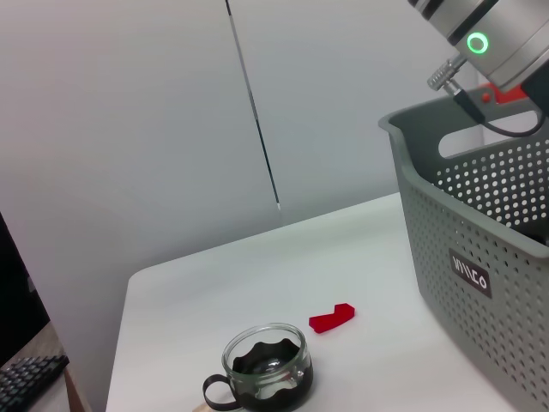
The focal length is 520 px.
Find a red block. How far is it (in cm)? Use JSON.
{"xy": [333, 318], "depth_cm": 54.3}
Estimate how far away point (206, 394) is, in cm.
48.7
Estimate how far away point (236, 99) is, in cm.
78.1
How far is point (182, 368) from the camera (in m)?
0.533
